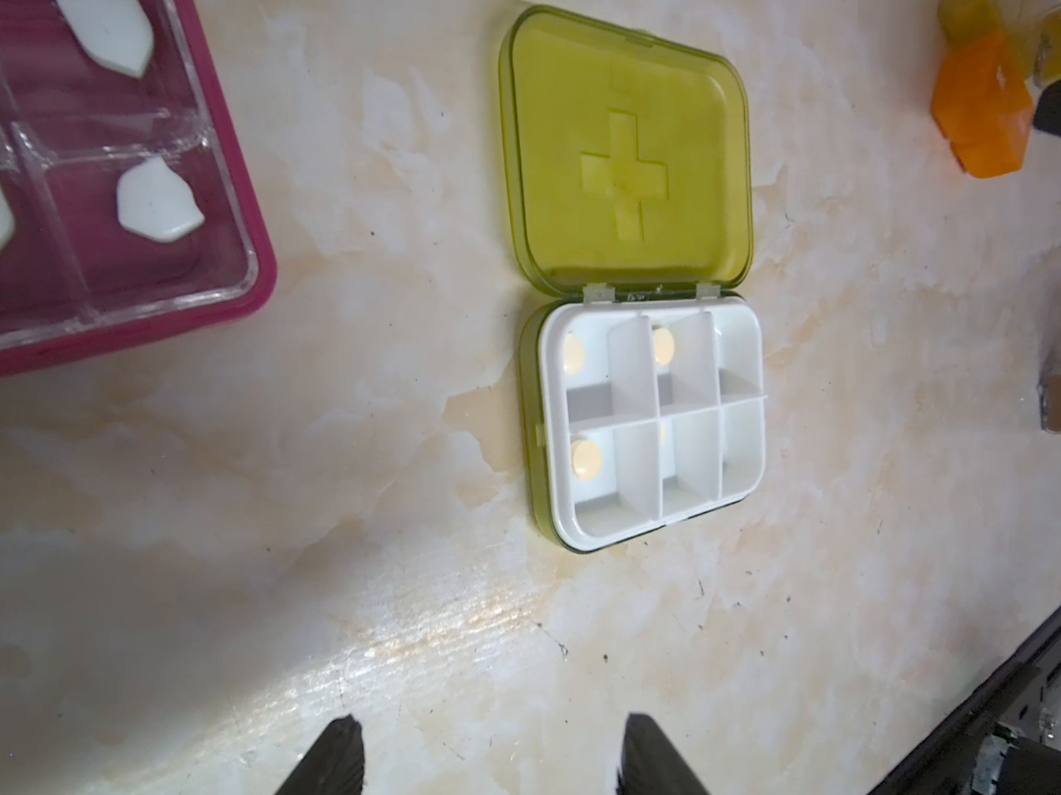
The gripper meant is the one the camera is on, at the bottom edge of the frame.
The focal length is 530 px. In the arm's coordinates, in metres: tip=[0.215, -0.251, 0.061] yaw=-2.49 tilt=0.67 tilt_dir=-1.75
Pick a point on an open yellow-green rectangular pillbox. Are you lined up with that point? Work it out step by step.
Open yellow-green rectangular pillbox: pixel (639, 408)
Going straight down, the gripper lands at: (385, 657)
Gap right in the image ~ 0.076 m
Gap up in the image ~ 0.062 m
Image right, in the arm's axes = (cos(yaw), sin(yaw)) = (cos(-2.49), sin(-2.49)) = (-0.795, -0.606)
Image up, in the arm's axes = (-sin(yaw), cos(yaw)) = (0.606, -0.795)
Move = gap right * image right + gap up * image up = 0.076 * (-0.795, -0.606) + 0.062 * (0.606, -0.795) = (-0.023, -0.095) m
New position = tip + move = (0.215, -0.251) + (-0.023, -0.095) = (0.192, -0.346) m
Distance to move = sqrt((-0.023)**2 + (-0.095)**2) = 0.098 m
Lined up (within 0.02 m)? 0.098 >= 0.02, so no
